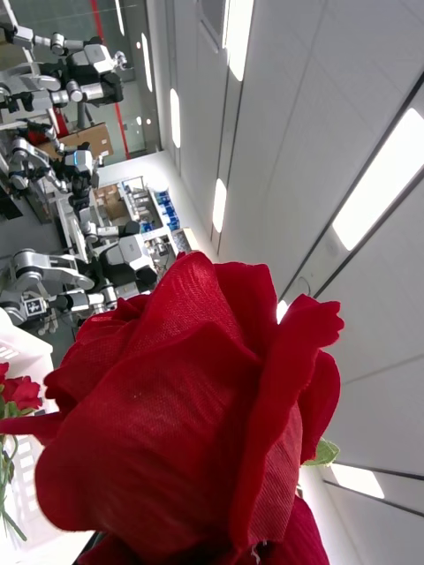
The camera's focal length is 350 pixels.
Comparing point <396, 312> with point <71, 308>, the object at greater depth is point <396, 312>.
Comparing point <238, 124> with point <68, 113>, the object at greater depth is point <68, 113>.
Comparing point <184, 145> with point <374, 25>, the object at greater depth is point <184, 145>.
Point <343, 408> is at a depth of 4.0 metres.
The direct distance between point <71, 308> and point <184, 145> works out to 5.0 metres.
